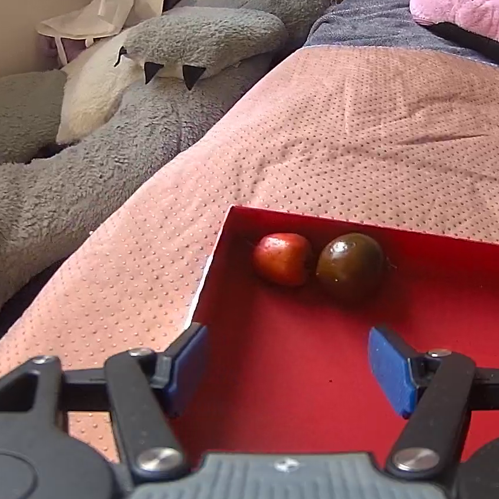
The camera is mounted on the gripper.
Jaw opening for the small red apple? Round it. -> 3 cm
I need to know which is nearer the camera, the dark brown-green round fruit or the large grey plush. -> The dark brown-green round fruit
How far is the red tray from me, looking through this camera? Round it. -> 26 cm
